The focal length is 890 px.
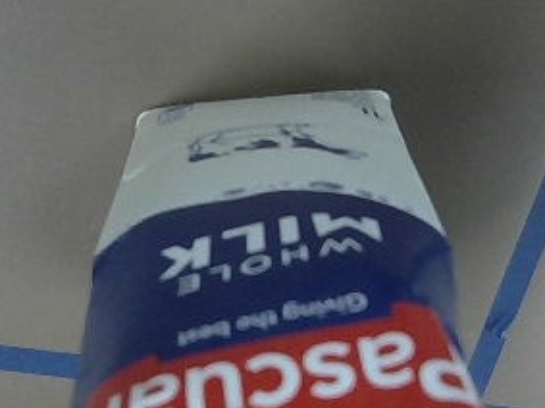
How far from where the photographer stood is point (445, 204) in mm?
292

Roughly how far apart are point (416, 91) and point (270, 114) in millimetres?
64

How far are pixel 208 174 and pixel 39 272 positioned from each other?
0.120 metres

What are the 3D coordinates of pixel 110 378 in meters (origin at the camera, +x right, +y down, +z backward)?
(-0.025, 0.026, -0.133)

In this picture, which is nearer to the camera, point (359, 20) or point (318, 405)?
point (318, 405)

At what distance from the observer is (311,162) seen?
18.3 cm

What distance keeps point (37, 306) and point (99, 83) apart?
79 mm

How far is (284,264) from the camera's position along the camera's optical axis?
144 mm

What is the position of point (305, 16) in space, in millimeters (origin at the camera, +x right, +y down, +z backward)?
(9, -54, -261)

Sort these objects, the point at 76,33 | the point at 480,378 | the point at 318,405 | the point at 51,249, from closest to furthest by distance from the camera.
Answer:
the point at 318,405, the point at 76,33, the point at 51,249, the point at 480,378

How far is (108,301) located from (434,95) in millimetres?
151

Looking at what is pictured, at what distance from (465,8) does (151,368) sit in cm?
17.5

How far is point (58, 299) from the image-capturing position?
0.288 meters

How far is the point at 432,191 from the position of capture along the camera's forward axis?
11.40 inches

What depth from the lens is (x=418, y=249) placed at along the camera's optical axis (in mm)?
155

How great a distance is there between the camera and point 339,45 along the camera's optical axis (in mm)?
266

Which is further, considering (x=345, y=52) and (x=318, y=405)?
(x=345, y=52)

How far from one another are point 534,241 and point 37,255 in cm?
16.4

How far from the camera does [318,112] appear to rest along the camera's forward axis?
0.232 meters

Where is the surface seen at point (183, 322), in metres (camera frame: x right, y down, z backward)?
(-0.014, 0.018, -0.136)

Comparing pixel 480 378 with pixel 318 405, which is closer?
pixel 318 405

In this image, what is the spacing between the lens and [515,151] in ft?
0.942

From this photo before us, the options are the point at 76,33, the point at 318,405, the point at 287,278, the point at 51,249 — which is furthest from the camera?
the point at 51,249
